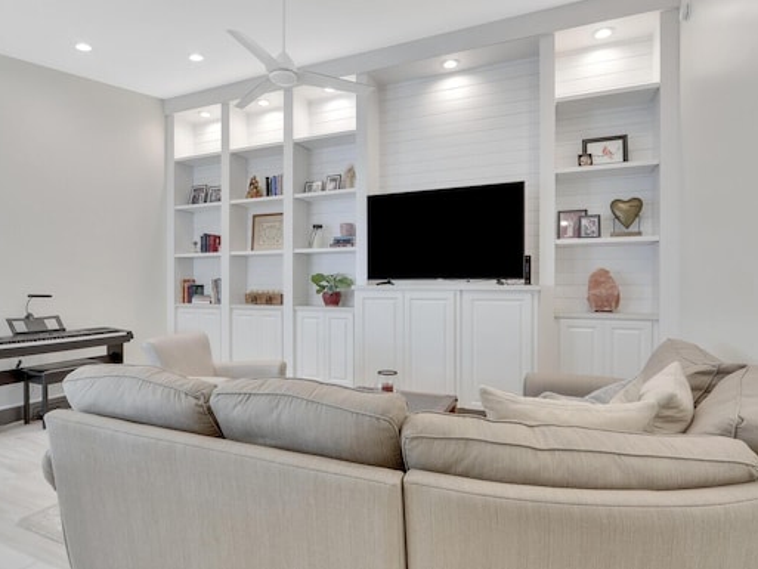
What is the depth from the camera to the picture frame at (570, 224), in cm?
412.5
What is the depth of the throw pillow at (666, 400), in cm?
149.9
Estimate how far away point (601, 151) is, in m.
3.99
